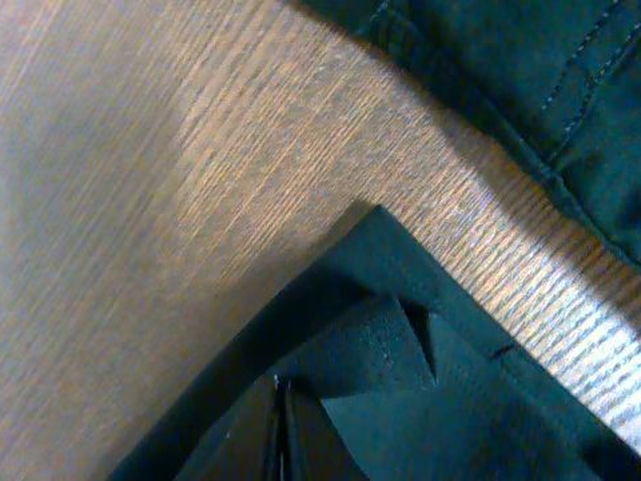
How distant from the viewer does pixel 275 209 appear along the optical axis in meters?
0.157

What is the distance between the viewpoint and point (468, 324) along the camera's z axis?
13.6 centimetres

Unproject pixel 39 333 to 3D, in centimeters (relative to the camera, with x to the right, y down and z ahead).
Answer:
(-12.7, 4.2, 18.3)

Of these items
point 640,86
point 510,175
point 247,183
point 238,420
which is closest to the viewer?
point 238,420

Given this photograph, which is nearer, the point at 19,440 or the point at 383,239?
the point at 383,239

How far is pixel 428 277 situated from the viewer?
0.457 feet

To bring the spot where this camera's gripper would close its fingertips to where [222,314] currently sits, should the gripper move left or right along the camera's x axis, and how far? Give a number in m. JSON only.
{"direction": "left", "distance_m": 0.028}

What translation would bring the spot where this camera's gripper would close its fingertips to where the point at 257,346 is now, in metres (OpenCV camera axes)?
(-0.014, 0.003, 0.058)

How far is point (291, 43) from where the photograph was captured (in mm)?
155

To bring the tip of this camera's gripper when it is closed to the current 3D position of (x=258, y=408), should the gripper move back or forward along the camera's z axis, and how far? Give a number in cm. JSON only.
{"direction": "back", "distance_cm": 2.0}

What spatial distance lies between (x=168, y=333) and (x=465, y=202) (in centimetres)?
11.9

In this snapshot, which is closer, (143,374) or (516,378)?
(516,378)

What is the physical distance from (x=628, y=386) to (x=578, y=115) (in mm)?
78

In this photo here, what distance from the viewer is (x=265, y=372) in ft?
0.497

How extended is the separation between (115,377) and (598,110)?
18.9 centimetres

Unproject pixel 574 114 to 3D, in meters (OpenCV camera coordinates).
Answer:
(0.064, -0.032, 0.115)

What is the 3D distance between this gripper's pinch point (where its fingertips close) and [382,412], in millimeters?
59

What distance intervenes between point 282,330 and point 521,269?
0.078 meters

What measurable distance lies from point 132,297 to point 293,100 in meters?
0.101

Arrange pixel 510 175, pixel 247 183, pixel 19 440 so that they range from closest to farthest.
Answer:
1. pixel 510 175
2. pixel 247 183
3. pixel 19 440

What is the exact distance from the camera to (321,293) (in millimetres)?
146

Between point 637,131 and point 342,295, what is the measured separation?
0.293 ft

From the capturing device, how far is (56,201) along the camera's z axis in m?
0.181

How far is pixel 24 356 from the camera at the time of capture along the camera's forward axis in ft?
0.609

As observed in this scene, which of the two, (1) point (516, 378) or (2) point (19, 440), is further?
(2) point (19, 440)

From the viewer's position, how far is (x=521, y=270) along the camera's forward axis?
13.8 centimetres

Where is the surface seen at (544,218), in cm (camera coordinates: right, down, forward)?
(6.7, -0.7, 13.6)
